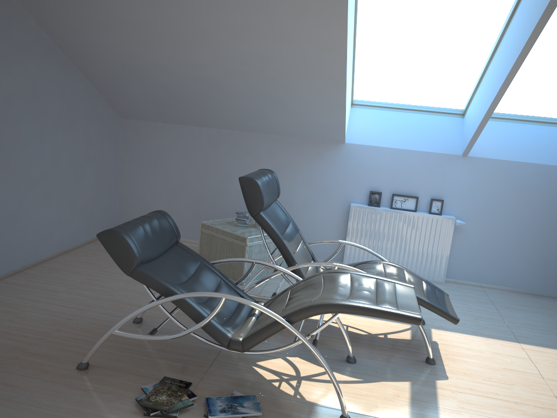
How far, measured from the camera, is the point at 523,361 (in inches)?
153

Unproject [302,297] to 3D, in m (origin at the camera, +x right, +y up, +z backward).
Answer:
(0.15, -0.58, -3.15)

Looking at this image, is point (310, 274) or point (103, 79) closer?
point (310, 274)

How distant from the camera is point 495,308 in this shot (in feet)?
16.4

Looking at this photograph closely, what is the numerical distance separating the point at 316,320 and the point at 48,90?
11.2 ft

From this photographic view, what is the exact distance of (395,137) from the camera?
567cm

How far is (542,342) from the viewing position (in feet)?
14.1

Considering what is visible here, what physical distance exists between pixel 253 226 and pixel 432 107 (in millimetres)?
2556

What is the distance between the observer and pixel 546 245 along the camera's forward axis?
5484mm

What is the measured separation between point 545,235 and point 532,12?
2.86 m

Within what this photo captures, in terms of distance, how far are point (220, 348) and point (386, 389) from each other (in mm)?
1177

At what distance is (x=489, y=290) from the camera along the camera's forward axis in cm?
558

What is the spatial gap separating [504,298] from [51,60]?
5386 millimetres

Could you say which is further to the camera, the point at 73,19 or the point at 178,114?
the point at 178,114

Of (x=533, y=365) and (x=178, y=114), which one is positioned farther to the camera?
(x=178, y=114)

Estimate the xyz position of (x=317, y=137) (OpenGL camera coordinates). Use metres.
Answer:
(0.47, 0.85, -5.72)

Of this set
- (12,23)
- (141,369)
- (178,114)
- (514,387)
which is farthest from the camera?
(178,114)

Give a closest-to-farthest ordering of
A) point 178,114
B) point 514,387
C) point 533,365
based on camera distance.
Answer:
point 514,387, point 533,365, point 178,114

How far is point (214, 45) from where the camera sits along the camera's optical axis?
4.32m

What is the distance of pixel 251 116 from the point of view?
18.1 feet

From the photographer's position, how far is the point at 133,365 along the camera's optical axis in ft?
10.7

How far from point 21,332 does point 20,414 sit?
3.40ft

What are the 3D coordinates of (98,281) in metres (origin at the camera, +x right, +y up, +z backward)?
(-1.74, -0.70, -4.66)
